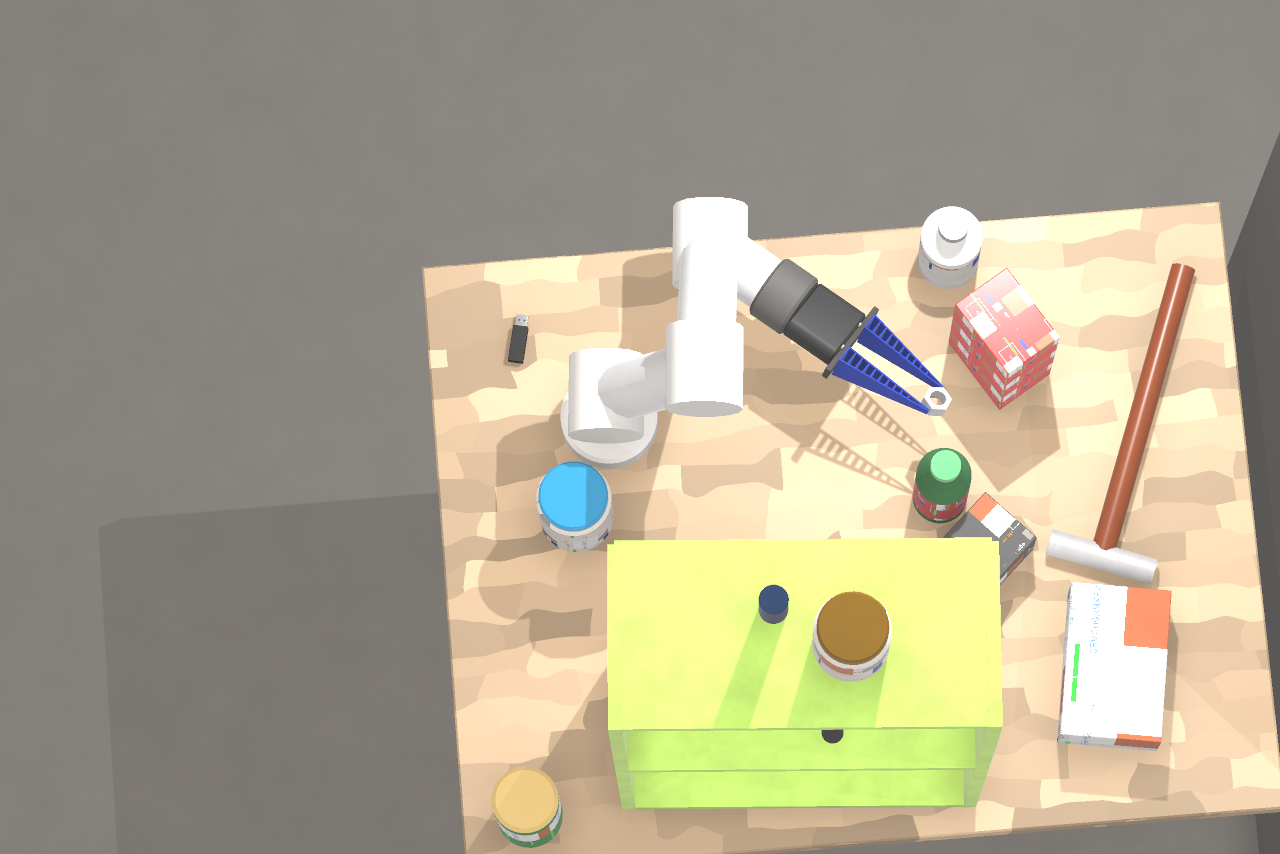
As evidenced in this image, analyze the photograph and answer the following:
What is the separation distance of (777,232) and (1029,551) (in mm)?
849

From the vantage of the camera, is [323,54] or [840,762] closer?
[840,762]

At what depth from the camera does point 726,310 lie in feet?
16.095

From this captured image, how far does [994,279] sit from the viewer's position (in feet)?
16.287

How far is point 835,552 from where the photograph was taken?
14.888 ft

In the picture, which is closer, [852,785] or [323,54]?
[852,785]

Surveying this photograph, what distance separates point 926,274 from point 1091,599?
381mm

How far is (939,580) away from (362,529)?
134.1 centimetres

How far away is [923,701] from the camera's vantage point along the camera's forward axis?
450.8 cm

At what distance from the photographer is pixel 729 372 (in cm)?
483.4

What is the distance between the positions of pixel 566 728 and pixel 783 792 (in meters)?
0.229

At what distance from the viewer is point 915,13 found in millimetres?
5849

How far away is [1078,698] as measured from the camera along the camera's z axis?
4986mm

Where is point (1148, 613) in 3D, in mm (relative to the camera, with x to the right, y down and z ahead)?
(508, 186, 5002)

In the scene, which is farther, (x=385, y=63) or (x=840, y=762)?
(x=385, y=63)

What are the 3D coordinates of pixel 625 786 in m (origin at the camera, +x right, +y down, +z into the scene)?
(-0.014, 0.350, 4.866)

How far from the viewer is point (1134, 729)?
497.8cm
